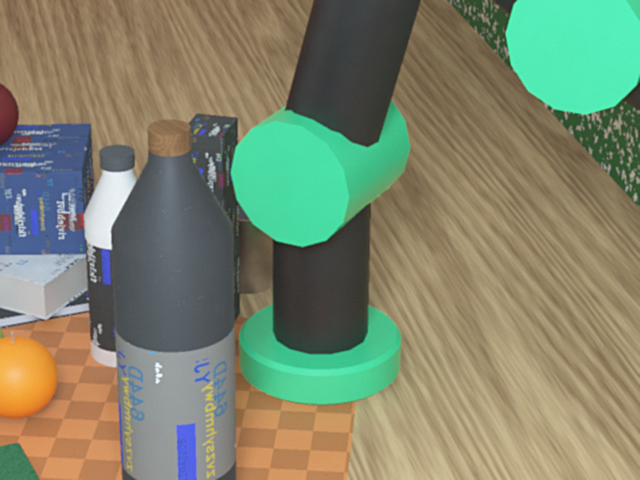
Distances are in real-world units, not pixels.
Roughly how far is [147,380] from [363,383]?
0.900ft

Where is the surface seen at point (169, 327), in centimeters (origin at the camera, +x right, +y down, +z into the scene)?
(-10.7, 6.2, 128.5)

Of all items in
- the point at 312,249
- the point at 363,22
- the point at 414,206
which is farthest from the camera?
the point at 414,206

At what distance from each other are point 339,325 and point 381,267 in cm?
24.8

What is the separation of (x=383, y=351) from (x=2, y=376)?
12.68 inches

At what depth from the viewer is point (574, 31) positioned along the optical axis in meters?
1.322

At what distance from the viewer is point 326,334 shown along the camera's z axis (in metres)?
1.530

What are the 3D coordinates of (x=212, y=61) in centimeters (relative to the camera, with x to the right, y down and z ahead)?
(-13.7, -22.7, 229.7)

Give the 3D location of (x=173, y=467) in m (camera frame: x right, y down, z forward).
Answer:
(-0.108, 0.168, 1.335)

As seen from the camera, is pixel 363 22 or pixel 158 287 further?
pixel 363 22

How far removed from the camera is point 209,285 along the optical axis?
1.282 metres

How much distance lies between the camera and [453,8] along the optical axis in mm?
2499

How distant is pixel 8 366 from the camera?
4.829ft

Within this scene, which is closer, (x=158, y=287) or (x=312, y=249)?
(x=158, y=287)

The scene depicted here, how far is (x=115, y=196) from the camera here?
1.527 metres

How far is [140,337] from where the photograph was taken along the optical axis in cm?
129.5

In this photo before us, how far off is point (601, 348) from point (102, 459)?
469 mm

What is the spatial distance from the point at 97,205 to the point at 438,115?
69.7 centimetres

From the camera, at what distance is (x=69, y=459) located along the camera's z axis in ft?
4.759

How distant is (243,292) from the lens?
171.4 centimetres

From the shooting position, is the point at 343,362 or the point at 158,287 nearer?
the point at 158,287

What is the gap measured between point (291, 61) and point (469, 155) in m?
0.366

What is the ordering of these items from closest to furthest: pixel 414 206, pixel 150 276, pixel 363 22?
pixel 150 276, pixel 363 22, pixel 414 206
